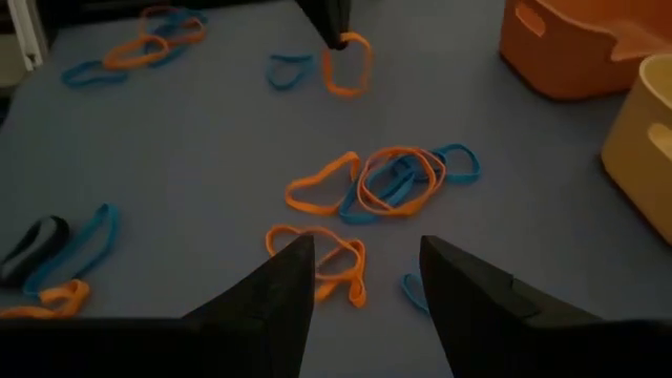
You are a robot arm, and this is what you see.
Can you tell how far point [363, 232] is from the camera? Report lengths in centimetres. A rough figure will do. 25
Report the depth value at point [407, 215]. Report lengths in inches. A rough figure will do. 10
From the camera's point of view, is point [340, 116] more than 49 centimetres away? nope
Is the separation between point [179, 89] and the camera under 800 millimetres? yep
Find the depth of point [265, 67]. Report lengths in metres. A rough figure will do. 0.39
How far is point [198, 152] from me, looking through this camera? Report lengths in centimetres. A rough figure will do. 31
